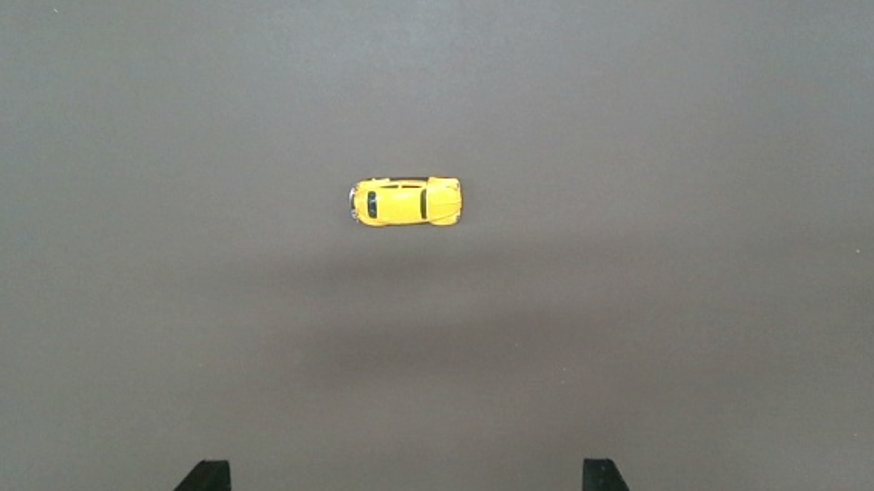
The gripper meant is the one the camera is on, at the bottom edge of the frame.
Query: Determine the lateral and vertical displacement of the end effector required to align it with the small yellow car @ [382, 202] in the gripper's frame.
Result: Go 5.2 centimetres left and 6.6 centimetres up.
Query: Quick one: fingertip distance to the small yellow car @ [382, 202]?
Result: 42.7 centimetres in a straight line.
